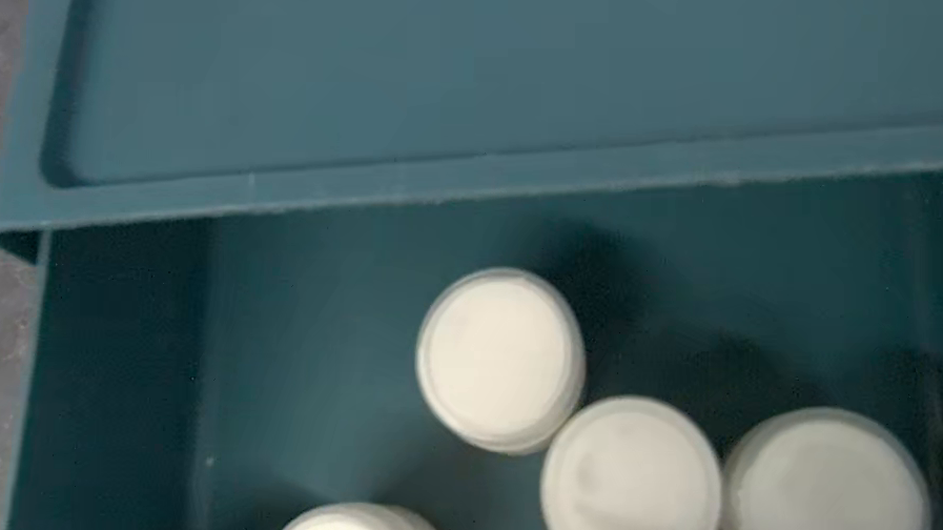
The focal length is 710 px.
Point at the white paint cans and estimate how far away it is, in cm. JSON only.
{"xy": [628, 494], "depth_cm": 12.9}
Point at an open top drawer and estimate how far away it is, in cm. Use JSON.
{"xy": [119, 455], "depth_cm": 15.1}
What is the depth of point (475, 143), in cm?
11.2
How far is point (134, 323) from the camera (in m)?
0.151
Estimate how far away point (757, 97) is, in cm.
10.5
